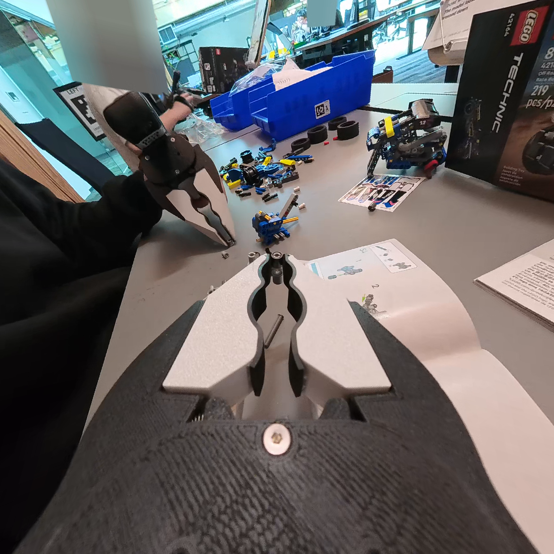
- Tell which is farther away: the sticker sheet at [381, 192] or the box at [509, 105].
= sticker sheet
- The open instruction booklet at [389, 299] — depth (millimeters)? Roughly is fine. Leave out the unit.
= 176
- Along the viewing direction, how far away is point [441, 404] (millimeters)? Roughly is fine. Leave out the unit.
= 60
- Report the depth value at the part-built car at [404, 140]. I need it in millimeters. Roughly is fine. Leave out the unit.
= 309
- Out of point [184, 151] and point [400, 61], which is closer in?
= point [184, 151]
